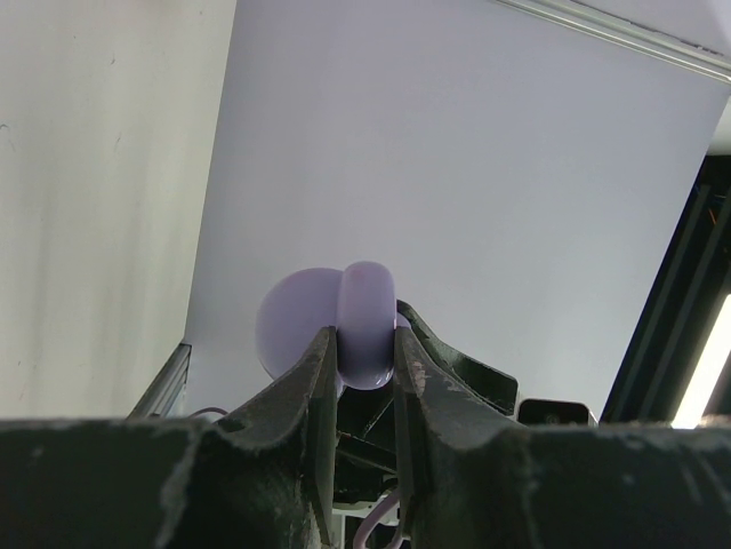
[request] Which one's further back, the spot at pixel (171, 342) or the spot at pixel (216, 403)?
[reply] the spot at pixel (216, 403)
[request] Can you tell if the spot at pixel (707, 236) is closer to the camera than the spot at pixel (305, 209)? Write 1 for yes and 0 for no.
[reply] 0
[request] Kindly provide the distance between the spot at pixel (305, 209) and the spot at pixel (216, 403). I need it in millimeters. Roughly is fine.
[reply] 420 millimeters
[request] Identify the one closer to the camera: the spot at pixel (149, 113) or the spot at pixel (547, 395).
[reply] the spot at pixel (149, 113)
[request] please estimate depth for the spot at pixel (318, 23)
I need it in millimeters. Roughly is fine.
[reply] 722 millimeters
